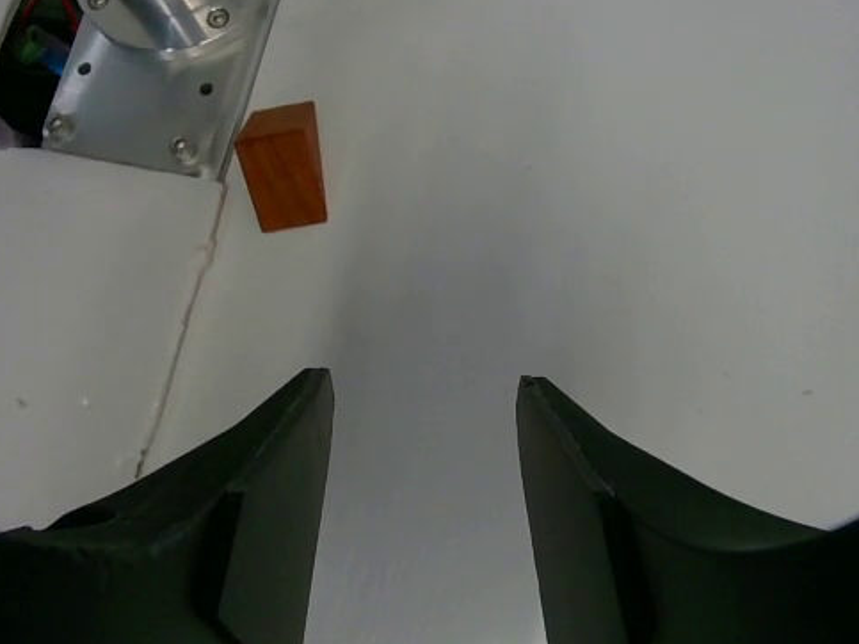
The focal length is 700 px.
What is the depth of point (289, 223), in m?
0.300
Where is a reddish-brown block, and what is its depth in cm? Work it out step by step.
Position in the image: (278, 143)
Opposite edges: (272, 110), (291, 225)
Apparent size = sqrt((291 - 272)^2 + (225 - 110)^2) = 117 px
Real size: about 5.1 cm
Depth = focal length * real size / apparent size = 700 * 5.1 / 117 = 30.5 cm
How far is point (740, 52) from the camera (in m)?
0.303
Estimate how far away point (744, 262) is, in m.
0.283
